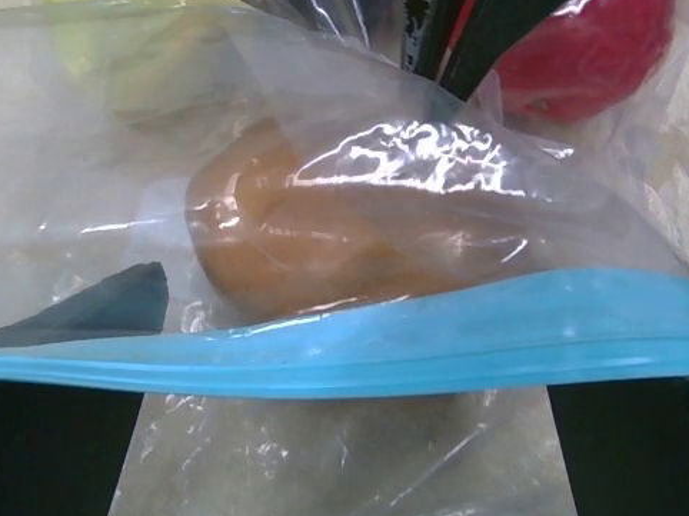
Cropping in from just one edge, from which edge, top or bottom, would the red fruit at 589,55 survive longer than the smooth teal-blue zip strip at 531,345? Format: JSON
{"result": "bottom"}
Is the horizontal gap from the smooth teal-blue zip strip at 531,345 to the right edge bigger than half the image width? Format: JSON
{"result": "no"}
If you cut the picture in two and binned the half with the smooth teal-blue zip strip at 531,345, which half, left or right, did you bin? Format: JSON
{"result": "right"}
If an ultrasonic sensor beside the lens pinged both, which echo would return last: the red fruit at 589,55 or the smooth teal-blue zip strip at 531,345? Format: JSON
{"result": "the red fruit"}
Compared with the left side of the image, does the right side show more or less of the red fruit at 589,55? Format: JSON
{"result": "more"}
